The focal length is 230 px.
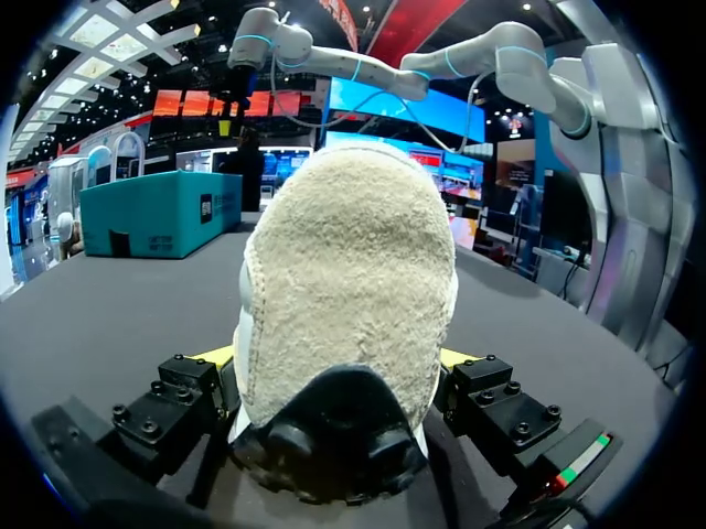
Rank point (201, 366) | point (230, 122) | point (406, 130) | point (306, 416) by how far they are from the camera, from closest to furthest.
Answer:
point (306, 416) < point (201, 366) < point (230, 122) < point (406, 130)

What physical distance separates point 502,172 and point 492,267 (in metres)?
4.32

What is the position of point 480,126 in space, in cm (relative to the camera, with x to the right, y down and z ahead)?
(168.4, -172.9, 219.2)

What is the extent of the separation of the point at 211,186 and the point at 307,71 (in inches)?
18.00

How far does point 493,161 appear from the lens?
349.8 cm

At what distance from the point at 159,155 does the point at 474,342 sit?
6.51 meters

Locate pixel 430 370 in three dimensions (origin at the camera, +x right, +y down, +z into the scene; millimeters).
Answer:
(20, 26, 49)

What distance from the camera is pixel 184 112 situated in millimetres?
3657

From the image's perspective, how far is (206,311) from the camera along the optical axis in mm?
188

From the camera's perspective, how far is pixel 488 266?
0.41m

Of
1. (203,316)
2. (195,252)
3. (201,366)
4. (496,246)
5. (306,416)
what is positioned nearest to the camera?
(306,416)

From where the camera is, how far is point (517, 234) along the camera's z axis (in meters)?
2.23

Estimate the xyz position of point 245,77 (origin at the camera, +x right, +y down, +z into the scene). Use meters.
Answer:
(-0.233, -0.433, 0.374)

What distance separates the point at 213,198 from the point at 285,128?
5123 millimetres

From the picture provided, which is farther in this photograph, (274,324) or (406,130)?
(406,130)

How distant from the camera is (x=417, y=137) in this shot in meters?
2.52

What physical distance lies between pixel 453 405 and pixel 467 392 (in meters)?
0.01

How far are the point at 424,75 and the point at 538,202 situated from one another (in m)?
2.09

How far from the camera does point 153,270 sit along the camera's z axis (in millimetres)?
254

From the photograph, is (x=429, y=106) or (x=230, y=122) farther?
(x=429, y=106)

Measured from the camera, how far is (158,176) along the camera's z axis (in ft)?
0.83

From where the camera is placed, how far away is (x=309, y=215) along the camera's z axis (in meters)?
0.05

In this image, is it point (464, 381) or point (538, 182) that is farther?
point (538, 182)
